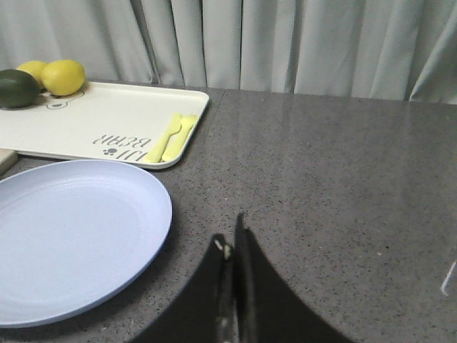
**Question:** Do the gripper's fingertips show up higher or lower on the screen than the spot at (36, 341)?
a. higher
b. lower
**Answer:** a

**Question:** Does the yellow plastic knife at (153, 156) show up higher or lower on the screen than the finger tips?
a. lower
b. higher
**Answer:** b

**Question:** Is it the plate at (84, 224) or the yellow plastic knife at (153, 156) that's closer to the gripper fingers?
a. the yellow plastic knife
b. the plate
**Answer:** b

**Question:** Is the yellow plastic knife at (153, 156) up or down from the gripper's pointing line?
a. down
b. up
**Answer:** a

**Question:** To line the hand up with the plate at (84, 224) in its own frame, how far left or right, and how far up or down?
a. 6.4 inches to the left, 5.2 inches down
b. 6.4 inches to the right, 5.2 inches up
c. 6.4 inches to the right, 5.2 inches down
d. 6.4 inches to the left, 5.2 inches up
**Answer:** a

